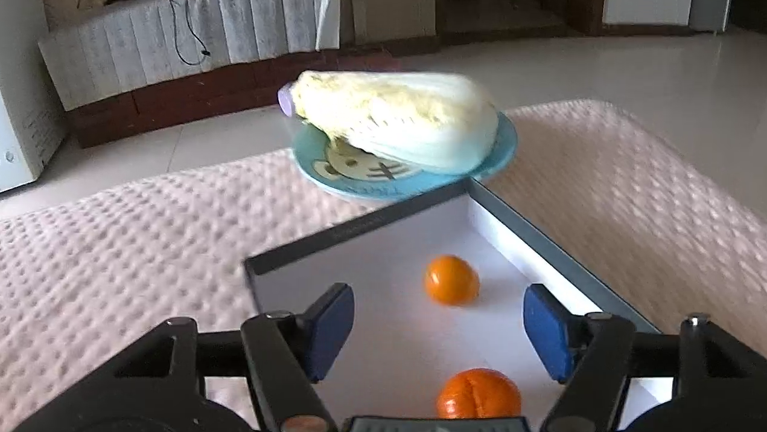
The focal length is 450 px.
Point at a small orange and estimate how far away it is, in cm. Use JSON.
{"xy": [451, 281], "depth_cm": 27.5}
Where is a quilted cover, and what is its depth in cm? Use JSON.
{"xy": [109, 245], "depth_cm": 32.5}
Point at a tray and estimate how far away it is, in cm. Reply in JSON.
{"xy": [568, 275], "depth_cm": 26.4}
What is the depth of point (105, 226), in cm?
34.3
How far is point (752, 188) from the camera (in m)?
1.28
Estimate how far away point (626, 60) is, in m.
2.18
